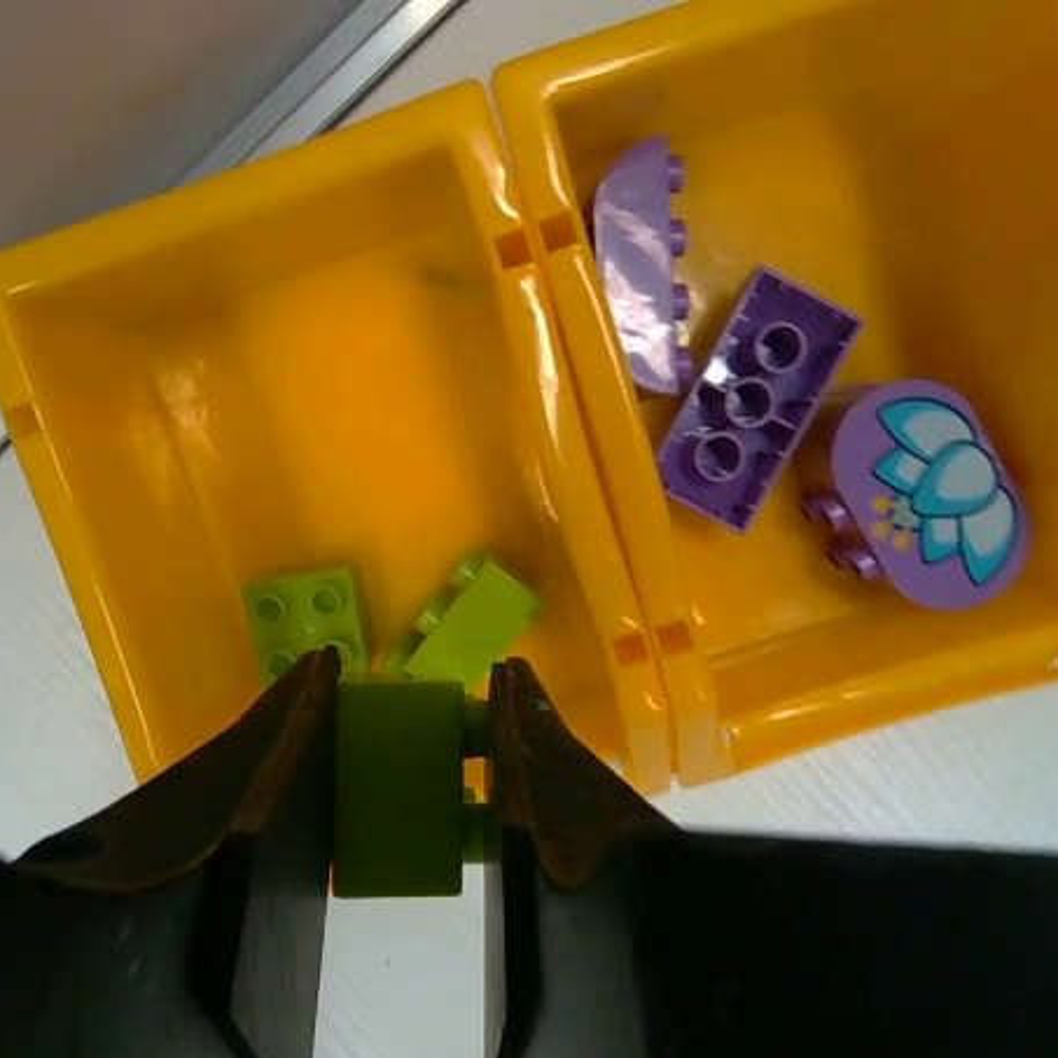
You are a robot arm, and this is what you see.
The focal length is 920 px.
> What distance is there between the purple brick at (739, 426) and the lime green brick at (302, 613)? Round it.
I get 13 cm.
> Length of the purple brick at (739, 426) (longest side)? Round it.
Probably 6 cm.
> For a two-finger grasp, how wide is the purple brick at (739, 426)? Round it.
Somewhere near 3 cm.
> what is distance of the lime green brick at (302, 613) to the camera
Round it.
Roughly 26 cm.
